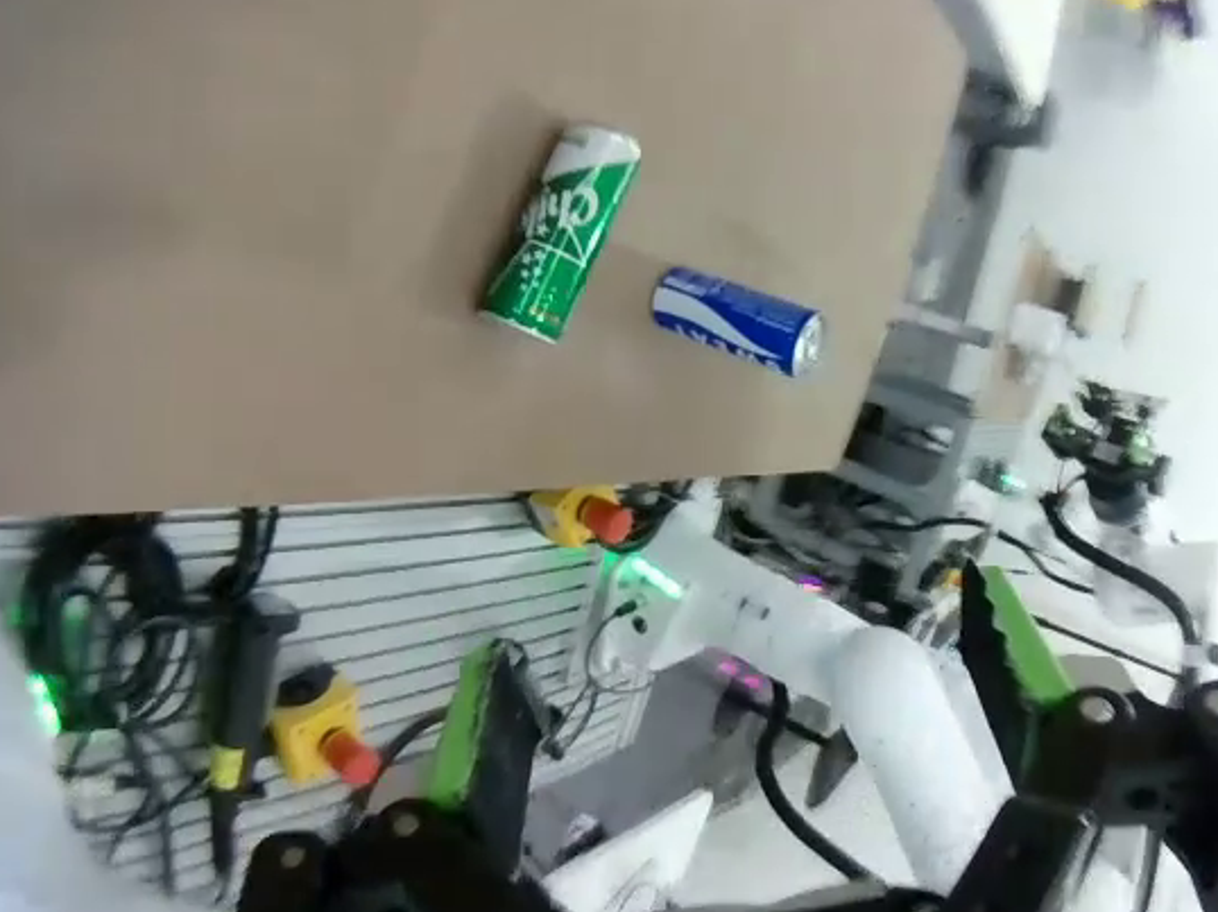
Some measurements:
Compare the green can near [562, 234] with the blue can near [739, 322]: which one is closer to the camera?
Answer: The green can.
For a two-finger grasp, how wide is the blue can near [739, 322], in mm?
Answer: ~49 millimetres.
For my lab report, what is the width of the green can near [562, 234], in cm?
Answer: ~5.4 centimetres.
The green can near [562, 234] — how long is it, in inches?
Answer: ~5.1 inches.
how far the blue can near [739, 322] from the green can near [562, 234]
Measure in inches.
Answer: ~6.8 inches.
